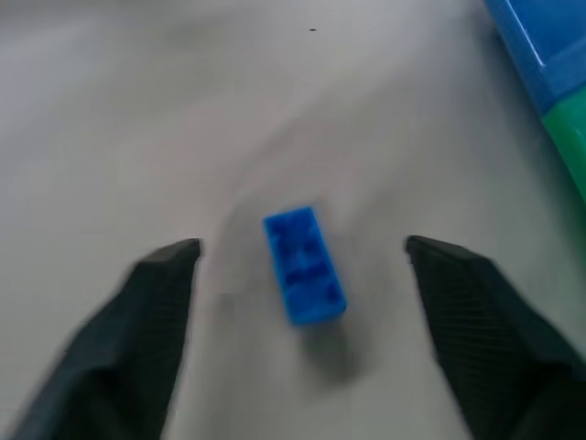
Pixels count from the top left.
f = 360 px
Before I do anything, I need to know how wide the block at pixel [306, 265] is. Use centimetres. The block at pixel [306, 265]: about 1.6 centimetres.
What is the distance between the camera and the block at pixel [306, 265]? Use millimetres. About 102 millimetres.
